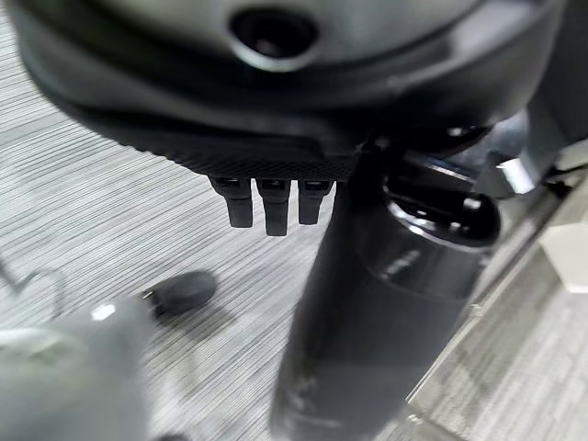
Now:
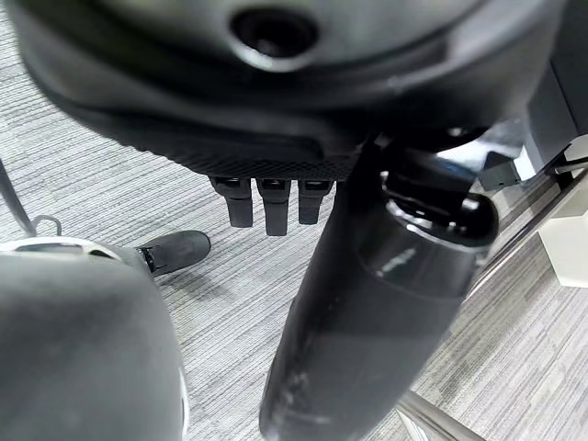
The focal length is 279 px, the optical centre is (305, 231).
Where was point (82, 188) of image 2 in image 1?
[90, 238]
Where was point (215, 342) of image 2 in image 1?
[228, 383]
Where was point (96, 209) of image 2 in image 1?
[104, 257]
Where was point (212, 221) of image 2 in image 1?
[218, 259]
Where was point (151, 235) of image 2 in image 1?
[158, 279]
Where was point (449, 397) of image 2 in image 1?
[472, 421]
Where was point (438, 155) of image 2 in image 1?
moved
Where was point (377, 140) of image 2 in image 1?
on the gripper
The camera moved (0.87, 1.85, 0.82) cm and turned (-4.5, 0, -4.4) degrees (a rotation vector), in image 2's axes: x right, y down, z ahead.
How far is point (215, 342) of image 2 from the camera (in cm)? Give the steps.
In image 1: (228, 383)
Lens distortion: small
With the camera's turn undone = (228, 383) rotated by (4.5, 0, 4.4) degrees = (221, 350)
Disparity in y = 350 − 342 = 8 px, too small to triangulate
Depth ≈ 55.6 cm
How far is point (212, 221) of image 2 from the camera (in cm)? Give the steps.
In image 1: (218, 259)
Lens distortion: small
With the camera's turn undone = (218, 259) rotated by (4.5, 0, 4.4) degrees = (217, 230)
Disparity in y = 230 − 221 = 9 px, too small to triangulate
Depth ≈ 56.4 cm
